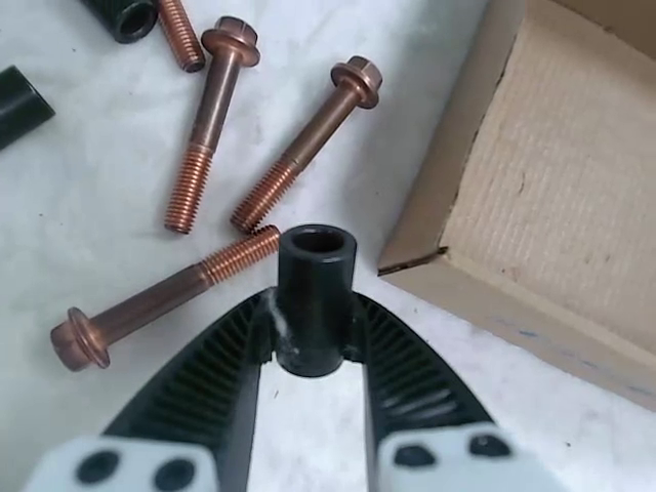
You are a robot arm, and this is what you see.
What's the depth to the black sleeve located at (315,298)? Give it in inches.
4.7 in
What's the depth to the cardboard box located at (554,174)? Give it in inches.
8.5 in
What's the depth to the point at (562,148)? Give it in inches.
8.6 in
